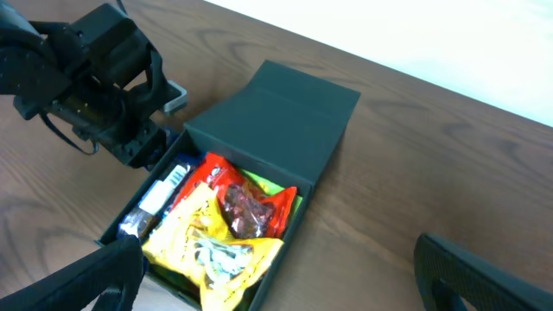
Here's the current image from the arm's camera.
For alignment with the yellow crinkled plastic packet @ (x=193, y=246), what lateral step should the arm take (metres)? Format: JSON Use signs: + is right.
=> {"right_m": -0.095}
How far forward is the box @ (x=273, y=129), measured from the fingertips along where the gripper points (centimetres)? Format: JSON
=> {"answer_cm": 34.2}
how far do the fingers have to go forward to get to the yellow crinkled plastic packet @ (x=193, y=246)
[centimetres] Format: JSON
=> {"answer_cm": 17.9}
